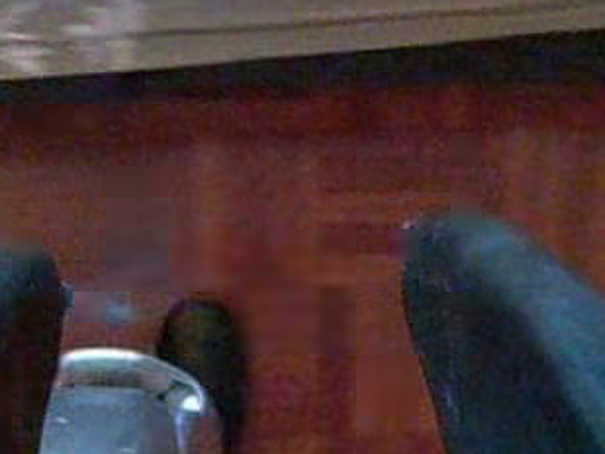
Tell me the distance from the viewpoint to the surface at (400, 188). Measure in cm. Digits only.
69.8
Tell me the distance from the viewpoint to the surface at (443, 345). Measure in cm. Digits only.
9.0
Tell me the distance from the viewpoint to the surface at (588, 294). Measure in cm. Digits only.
7.4
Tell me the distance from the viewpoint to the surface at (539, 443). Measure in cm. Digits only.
6.7
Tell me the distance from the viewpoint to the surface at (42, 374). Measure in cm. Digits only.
8.7
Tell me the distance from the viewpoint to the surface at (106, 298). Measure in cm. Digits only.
67.4
